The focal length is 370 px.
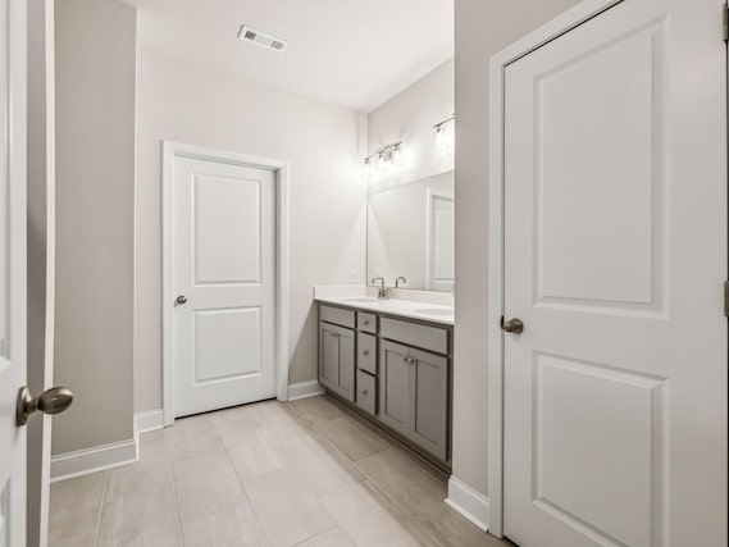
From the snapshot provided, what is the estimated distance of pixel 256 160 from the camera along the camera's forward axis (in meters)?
3.12

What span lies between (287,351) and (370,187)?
1.72 metres

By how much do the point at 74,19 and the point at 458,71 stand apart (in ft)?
7.03

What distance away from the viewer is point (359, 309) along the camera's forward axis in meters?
2.73

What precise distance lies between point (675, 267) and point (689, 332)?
0.61 feet

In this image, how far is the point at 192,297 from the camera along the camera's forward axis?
2.95 meters

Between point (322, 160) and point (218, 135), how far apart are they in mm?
901

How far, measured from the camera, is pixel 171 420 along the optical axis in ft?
9.05

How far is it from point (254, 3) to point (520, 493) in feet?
9.47

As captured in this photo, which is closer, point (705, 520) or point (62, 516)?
point (705, 520)

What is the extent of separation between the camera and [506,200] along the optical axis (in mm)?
1511

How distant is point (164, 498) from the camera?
189 centimetres

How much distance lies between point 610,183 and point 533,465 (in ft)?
3.52

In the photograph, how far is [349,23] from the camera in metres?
2.39

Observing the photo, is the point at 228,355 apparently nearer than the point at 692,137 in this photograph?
No

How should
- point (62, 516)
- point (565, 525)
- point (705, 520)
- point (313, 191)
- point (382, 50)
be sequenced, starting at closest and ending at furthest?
point (705, 520) < point (565, 525) < point (62, 516) < point (382, 50) < point (313, 191)

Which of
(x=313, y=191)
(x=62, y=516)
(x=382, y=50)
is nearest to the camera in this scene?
(x=62, y=516)

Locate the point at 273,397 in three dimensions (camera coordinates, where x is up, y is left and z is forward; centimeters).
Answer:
(-109, 79, 329)

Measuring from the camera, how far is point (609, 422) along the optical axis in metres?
1.18

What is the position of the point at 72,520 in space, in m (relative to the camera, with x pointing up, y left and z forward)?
(-1.12, 1.32, 1.74)

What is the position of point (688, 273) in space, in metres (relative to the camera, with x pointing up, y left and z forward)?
(0.00, -0.90, 1.00)

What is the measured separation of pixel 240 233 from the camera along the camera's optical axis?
10.3ft

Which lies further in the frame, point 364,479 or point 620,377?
point 364,479
